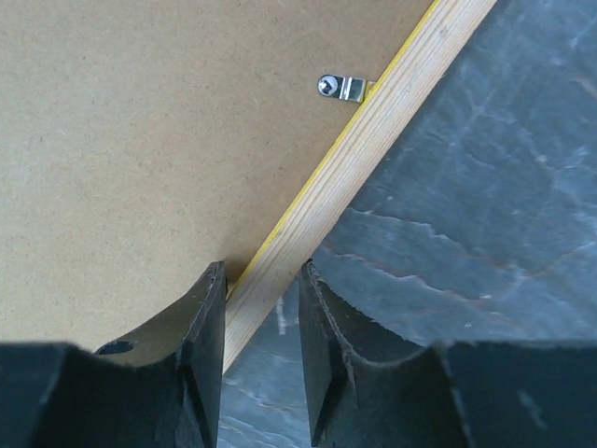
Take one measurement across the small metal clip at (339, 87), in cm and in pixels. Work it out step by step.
Actual span ≈ 1.7 cm
Edges: (318, 84), (365, 91)
Span in pixels = √((365 − 318)² + (91 − 84)²) = 48 px
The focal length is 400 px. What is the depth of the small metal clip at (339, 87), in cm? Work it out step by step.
Distance from the camera = focal length × actual span ÷ span in pixels = 400 × 1.7 ÷ 48 = 14.2 cm
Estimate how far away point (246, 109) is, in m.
0.143
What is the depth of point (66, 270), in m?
0.159
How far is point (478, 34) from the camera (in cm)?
14.2
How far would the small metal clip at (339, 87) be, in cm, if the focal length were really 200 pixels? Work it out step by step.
Distance from the camera = focal length × actual span ÷ span in pixels = 200 × 1.7 ÷ 48 = 7.1 cm
